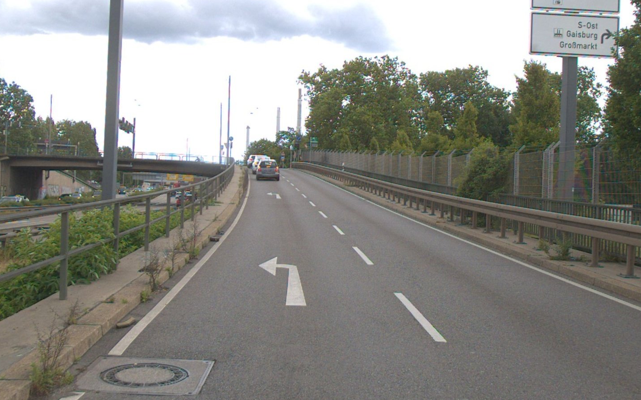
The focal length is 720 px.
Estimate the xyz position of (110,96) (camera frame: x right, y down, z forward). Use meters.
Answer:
(-4.93, -2.30, 16.90)

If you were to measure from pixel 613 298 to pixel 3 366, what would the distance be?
7.87m

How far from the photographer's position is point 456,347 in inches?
271

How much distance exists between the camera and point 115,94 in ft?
55.4

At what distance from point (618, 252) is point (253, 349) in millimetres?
9124

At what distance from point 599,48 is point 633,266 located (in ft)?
22.1

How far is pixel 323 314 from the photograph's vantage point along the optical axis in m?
8.32

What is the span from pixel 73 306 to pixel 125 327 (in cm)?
85

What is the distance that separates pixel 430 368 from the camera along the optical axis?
6.12m

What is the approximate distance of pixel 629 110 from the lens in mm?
13586

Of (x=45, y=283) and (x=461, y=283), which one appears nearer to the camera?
(x=45, y=283)

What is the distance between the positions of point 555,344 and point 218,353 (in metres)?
3.27

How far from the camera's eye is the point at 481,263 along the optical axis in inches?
538

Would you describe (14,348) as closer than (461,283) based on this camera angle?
Yes

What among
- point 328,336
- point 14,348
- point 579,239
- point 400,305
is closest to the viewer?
point 14,348

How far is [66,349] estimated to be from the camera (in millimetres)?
5478

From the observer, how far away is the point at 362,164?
166ft

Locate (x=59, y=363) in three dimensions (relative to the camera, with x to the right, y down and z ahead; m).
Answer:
(-1.88, 1.12, 5.22)

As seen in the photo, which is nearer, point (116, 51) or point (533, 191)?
point (116, 51)

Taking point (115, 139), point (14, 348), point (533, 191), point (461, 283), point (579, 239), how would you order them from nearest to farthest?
point (14, 348) < point (461, 283) < point (579, 239) < point (115, 139) < point (533, 191)

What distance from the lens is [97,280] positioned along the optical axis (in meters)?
9.46

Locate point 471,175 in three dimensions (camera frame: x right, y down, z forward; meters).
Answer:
(4.79, -0.75, 22.86)

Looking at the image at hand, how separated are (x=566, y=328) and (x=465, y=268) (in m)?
4.93
